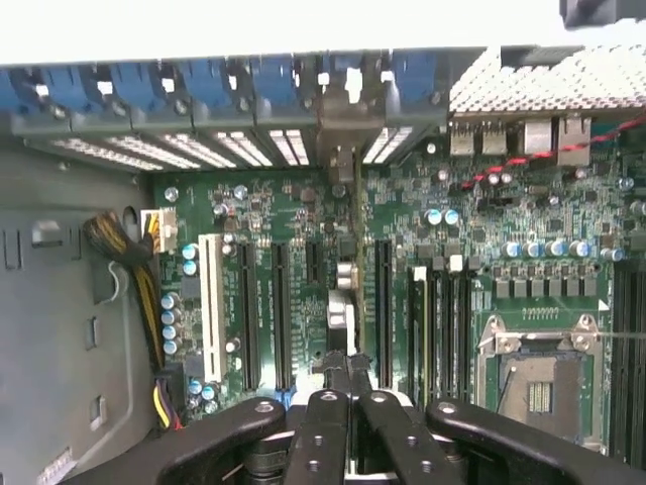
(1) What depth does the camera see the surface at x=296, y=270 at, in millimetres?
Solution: 241mm
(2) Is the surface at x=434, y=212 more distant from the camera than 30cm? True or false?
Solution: false
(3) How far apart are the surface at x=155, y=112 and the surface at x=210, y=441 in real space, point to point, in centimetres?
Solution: 9.9cm
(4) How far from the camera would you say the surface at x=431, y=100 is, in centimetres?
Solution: 12.6cm
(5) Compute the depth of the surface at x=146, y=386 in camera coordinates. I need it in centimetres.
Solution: 23.8cm
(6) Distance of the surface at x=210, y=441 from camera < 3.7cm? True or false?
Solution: false
